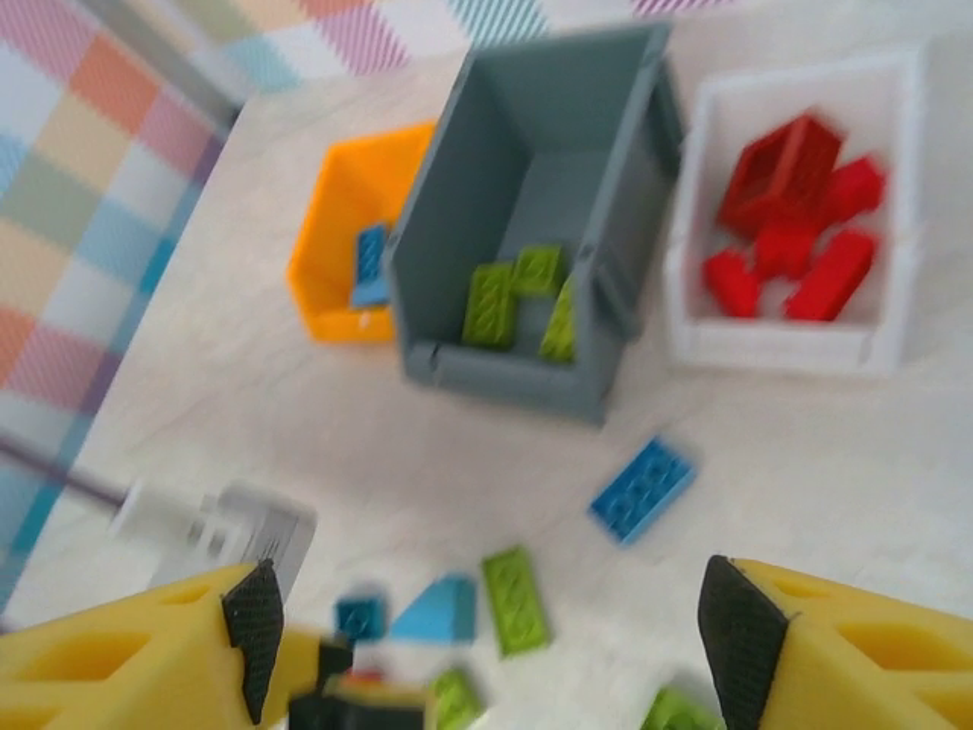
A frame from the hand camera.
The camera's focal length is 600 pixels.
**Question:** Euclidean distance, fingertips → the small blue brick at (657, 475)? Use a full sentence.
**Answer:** The separation between the fingertips and the small blue brick at (657, 475) measures 0.292 m.

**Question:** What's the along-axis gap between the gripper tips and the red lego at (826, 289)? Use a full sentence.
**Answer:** The forward distance from the fingertips along the tool axis to the red lego at (826, 289) is 0.264 m.

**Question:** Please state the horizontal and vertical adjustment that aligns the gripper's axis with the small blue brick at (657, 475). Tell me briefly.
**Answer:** Move 0.106 m to the right and 0.147 m down.

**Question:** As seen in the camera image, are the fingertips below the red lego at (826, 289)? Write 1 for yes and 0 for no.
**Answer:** 1.

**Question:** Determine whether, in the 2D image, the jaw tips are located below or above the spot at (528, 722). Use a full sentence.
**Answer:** In the 2D image, the jaw tips are above the spot at (528, 722).

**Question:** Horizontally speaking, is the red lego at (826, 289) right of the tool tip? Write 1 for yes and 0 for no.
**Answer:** 1

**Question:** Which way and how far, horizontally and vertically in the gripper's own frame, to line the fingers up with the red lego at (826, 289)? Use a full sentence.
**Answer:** It's 0.200 m to the right and 0.040 m down in the gripper's frame.

